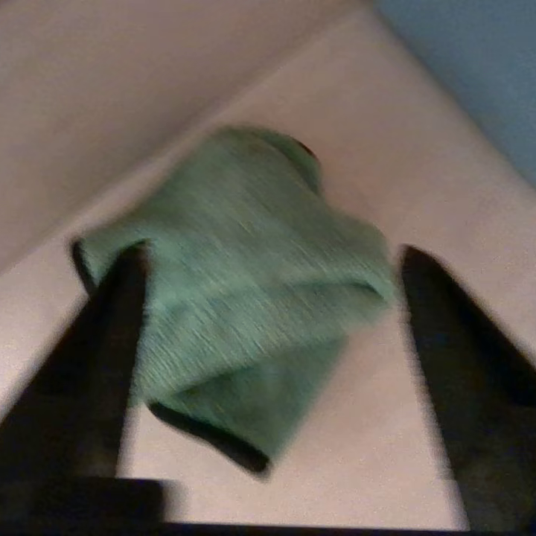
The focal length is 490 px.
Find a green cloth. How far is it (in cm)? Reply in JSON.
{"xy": [271, 270], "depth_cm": 19.2}
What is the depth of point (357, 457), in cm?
25.8
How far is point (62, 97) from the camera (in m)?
0.184
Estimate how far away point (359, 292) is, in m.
0.202
